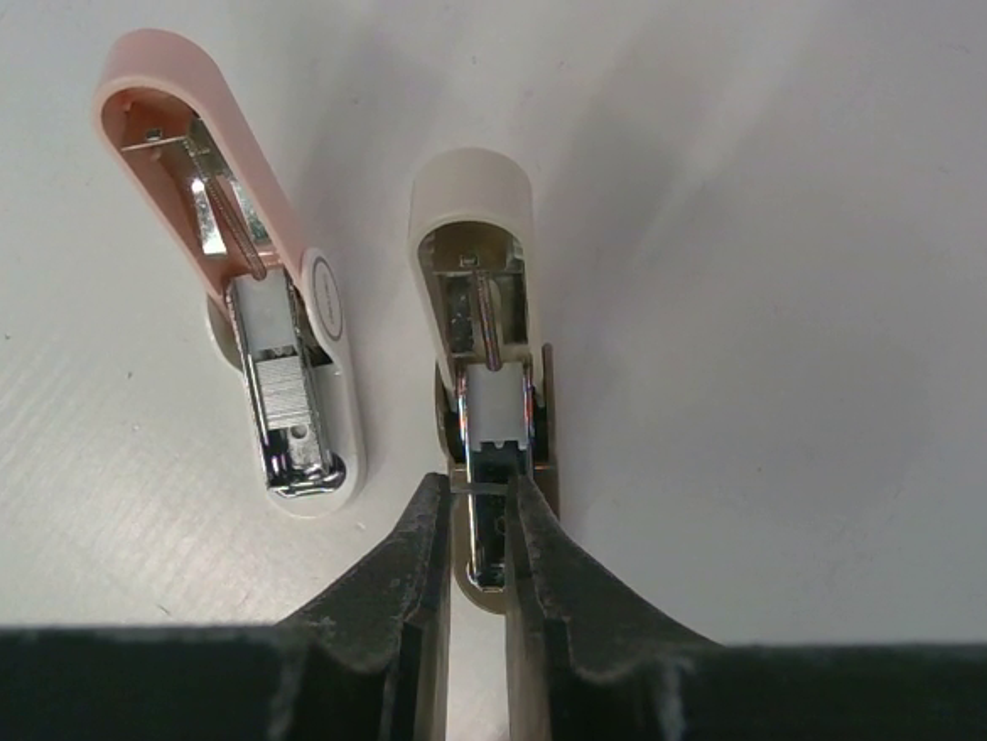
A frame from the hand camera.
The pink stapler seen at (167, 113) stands seven centimetres high.
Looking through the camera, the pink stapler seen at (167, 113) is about thirteen centimetres away.
